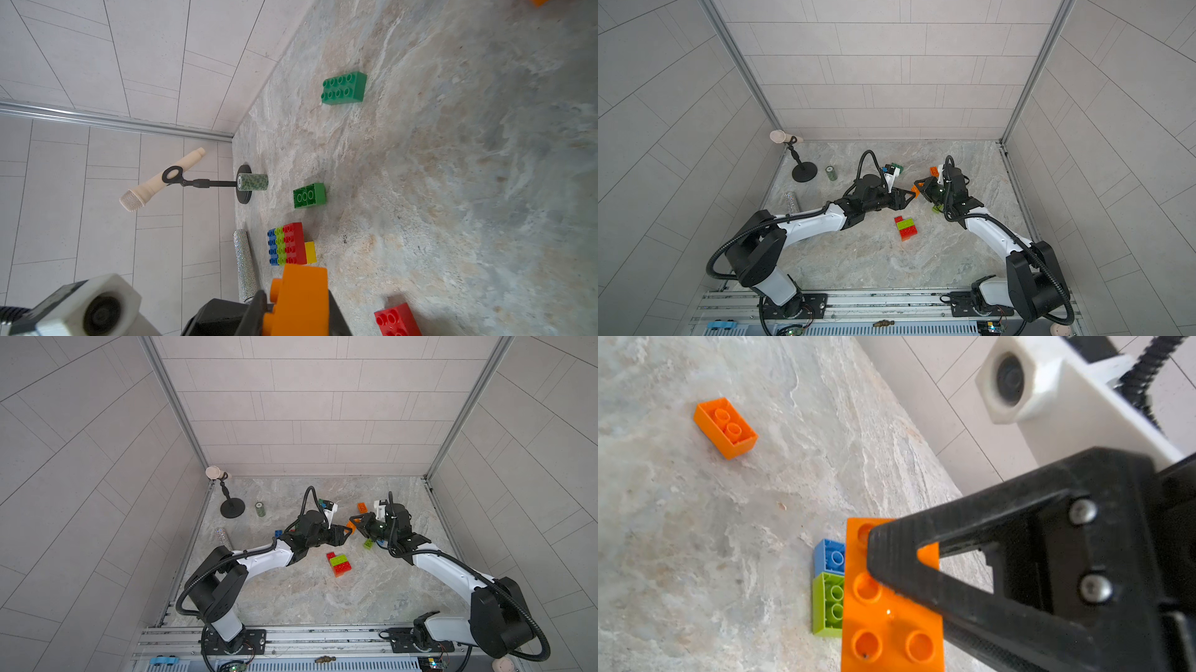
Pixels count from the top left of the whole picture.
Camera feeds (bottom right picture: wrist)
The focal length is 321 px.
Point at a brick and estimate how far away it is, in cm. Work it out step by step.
Pixel: (892, 669)
Endpoints: (841, 633), (942, 627)
Size in the image = sqrt((942 - 841)^2 + (633 - 627)^2) = 101 px
Real size ≈ 3.1 cm
Depth = focal length * real size / size in the image = 321 * 3.1 / 101 = 9.9 cm
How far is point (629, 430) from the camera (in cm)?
26.0
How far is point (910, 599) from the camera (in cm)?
9.9
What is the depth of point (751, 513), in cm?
29.1
